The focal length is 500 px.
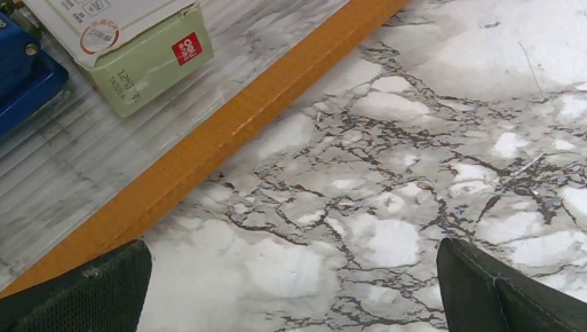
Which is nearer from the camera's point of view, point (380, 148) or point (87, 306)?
point (87, 306)

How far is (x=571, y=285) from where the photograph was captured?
17.8 cm

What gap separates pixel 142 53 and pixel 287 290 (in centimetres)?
11.5

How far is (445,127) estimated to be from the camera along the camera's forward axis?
0.22 metres

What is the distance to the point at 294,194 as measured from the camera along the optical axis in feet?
0.71

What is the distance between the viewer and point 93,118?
25.3 centimetres

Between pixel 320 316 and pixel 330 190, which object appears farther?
pixel 330 190

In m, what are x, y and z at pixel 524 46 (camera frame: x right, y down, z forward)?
(0.113, -0.058, 0.239)

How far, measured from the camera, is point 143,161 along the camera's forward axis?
234 mm

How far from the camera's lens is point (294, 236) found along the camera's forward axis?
205 mm

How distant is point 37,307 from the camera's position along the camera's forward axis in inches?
3.61

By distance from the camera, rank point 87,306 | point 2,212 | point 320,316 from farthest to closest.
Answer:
point 2,212 → point 320,316 → point 87,306

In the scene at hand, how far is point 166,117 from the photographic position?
0.806ft

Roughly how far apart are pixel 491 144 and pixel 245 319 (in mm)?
128

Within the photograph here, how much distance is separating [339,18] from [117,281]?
165 millimetres

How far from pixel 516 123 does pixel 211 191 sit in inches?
5.50

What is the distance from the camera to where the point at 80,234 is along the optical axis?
0.20 meters

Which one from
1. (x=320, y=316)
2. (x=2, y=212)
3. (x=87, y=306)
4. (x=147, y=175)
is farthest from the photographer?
(x=2, y=212)

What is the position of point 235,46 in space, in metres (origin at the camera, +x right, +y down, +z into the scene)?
(-0.030, -0.062, 0.264)

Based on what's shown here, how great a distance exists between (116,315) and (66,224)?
4.54 inches

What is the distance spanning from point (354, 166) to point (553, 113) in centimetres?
9.2

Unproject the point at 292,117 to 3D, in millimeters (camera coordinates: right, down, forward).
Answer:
(0, -23, 237)

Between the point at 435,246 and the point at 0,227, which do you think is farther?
the point at 0,227
